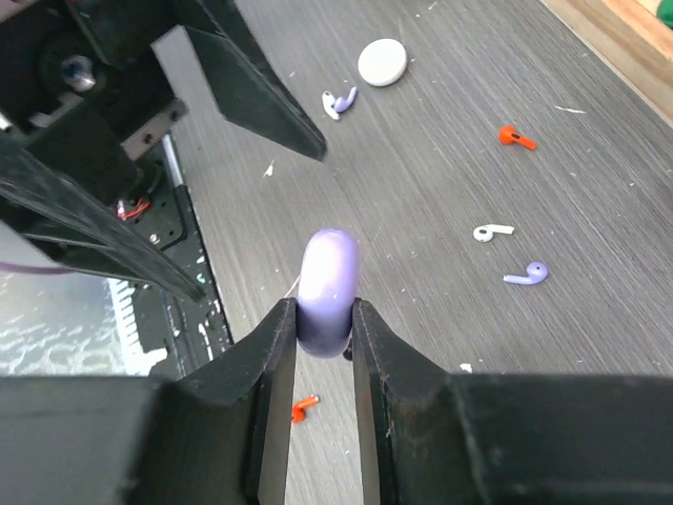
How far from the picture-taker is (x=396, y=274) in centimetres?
37.2

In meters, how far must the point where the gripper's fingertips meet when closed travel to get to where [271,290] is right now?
0.267

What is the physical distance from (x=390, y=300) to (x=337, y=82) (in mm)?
246

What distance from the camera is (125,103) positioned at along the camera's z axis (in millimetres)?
204

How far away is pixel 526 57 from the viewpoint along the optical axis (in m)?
0.383

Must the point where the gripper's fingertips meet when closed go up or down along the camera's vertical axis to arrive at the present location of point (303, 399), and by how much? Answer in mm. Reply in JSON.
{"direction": "down", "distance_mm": 110}

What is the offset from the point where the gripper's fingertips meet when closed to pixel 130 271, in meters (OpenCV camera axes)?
(-0.085, -0.011, 0.029)

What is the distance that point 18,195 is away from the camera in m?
0.147

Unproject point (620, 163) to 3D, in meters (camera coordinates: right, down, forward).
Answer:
(0.236, -0.076, 0.333)

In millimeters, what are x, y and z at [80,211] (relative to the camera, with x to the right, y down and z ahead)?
(-91, -16, 148)

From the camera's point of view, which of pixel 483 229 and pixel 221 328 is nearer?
pixel 483 229

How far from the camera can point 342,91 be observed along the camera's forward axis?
44.3 centimetres

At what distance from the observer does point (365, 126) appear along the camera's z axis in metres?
0.422

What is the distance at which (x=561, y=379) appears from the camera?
0.033m

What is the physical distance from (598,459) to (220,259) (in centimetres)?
43.3

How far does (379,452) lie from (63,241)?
0.532 ft

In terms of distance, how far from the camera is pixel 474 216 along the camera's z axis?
362 mm

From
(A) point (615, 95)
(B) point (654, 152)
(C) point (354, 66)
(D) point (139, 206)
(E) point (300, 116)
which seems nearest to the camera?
(E) point (300, 116)

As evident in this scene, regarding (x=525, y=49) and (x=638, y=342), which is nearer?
(x=638, y=342)

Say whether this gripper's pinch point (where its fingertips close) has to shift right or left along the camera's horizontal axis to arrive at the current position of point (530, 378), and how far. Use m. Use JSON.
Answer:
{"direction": "right", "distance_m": 0.019}

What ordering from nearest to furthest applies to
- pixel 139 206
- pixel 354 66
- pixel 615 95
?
pixel 615 95, pixel 354 66, pixel 139 206

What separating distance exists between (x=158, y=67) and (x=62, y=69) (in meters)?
0.049

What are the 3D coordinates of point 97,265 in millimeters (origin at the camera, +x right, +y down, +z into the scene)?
(-104, 4, 183)

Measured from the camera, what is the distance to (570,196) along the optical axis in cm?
33.9

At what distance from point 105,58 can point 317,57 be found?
0.336 meters

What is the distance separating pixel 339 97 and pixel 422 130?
10.3cm

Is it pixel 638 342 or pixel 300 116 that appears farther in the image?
pixel 638 342
